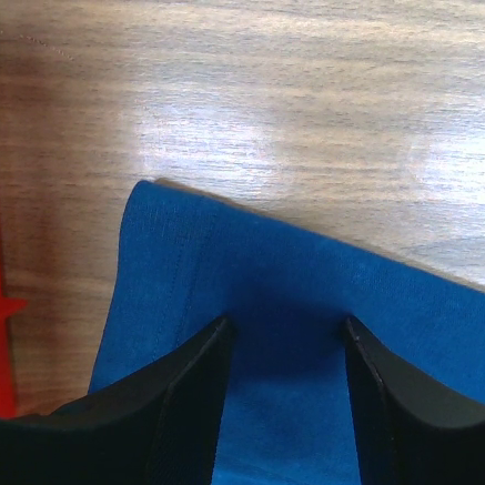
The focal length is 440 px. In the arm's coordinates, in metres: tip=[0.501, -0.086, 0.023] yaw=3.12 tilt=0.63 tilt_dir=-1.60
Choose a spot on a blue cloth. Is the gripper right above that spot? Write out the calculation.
Blue cloth: at (201, 260)
Where the gripper would land: (285, 324)
Gap right in the image ~ -0.028 m
Gap up in the image ~ 0.023 m
Image right, in the arm's axes = (cos(yaw), sin(yaw)) = (cos(3.12), sin(3.12)) = (-1.000, 0.022)
Image up, in the arm's axes = (-sin(yaw), cos(yaw)) = (-0.022, -1.000)
Move = gap right * image right + gap up * image up = -0.028 * (-1.000, 0.022) + 0.023 * (-0.022, -1.000) = (0.027, -0.024) m
Target = tip + move = (0.501, -0.086) + (0.027, -0.024) = (0.528, -0.110) m
Distance to move = sqrt(0.027**2 + (-0.024)**2) = 0.036 m
Lined up (within 0.02 m)? 0.036 >= 0.02, so no
